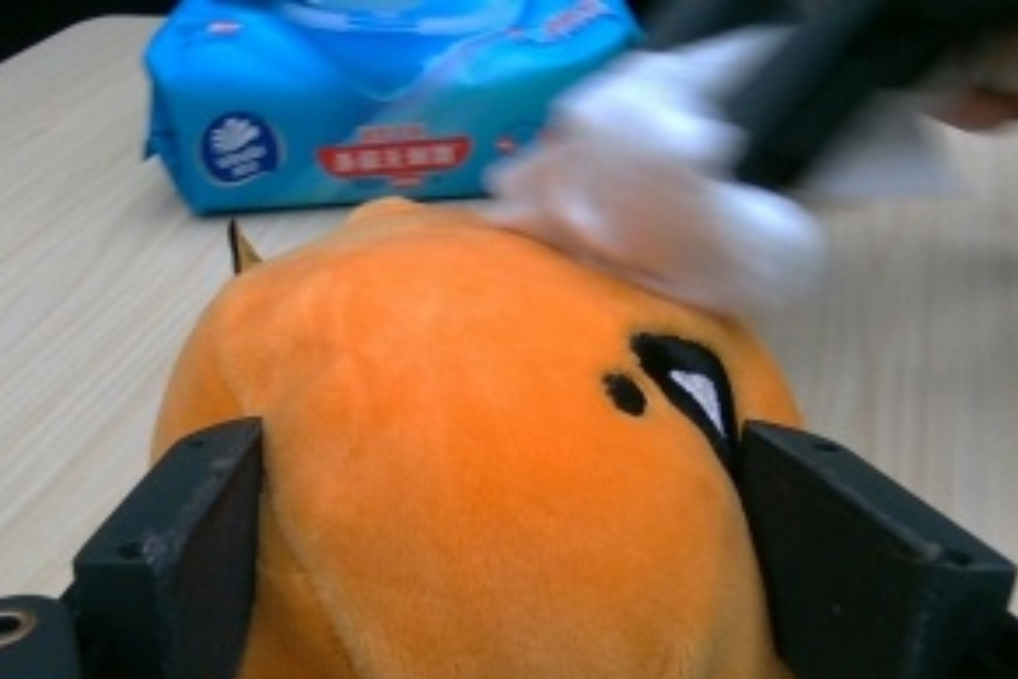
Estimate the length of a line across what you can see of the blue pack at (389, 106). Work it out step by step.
True size ≈ 15.3 cm
Endpoints: (152, 106), (543, 106)
Size in the image = 543 − 152 = 391 px
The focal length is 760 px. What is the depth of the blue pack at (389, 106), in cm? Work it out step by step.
Depth = focal length × true size / size in the image = 760 × 15.3 / 391 = 29.7 cm
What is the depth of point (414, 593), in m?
0.076
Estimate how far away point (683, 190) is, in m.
0.096
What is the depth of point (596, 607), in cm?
7.4
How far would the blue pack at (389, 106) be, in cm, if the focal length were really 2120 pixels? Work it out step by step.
Depth = focal length × true size / size in the image = 2120 × 15.3 / 391 = 83.0 cm
